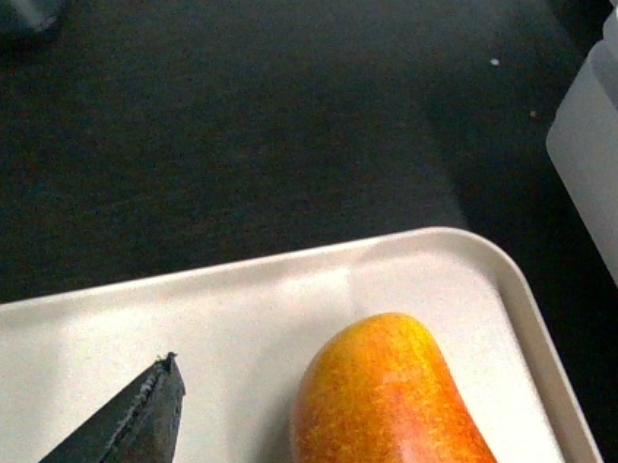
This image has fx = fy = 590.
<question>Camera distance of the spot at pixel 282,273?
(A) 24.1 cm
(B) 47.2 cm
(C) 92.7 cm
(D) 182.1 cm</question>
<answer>(A)</answer>
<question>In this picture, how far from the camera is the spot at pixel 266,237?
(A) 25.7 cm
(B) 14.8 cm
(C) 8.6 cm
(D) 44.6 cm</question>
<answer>(A)</answer>
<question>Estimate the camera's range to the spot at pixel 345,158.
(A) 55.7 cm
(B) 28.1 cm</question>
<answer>(B)</answer>
